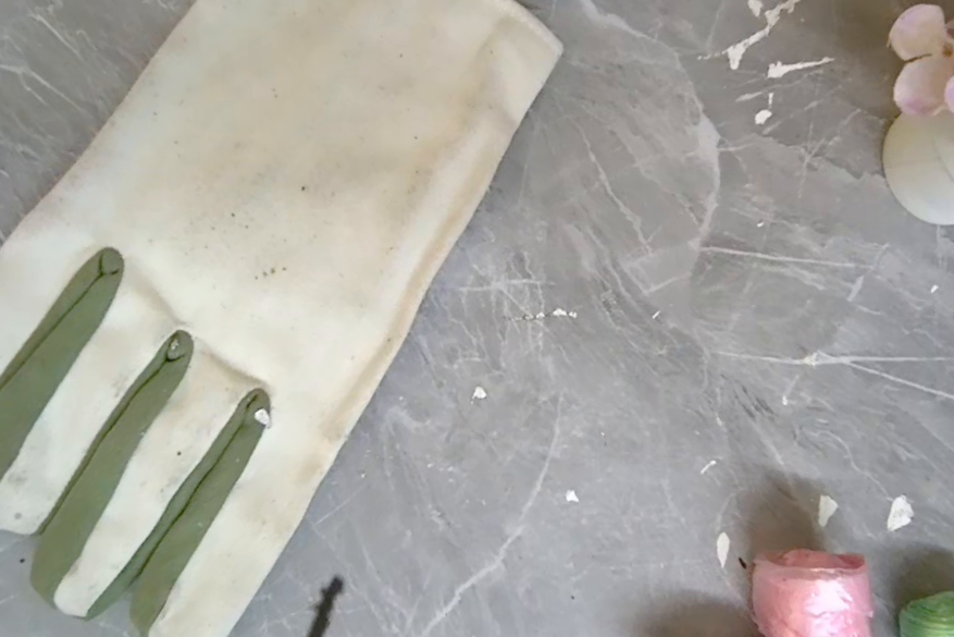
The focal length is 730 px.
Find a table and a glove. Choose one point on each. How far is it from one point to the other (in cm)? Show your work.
Table: at (604, 328), depth ≈ 28.4 cm
Glove: at (238, 191), depth ≈ 26.9 cm
Offset across the image ≈ 14.4 cm
Depth offset = 28.4 - 26.9 = 1.5 cm
Distance = sqrt(offset across the image^2 + depth offset^2) = sqrt(14.4^2 + 1.5^2) = 14.5 cm
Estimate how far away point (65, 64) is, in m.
0.281
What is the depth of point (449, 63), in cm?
28.6
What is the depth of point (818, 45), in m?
0.309
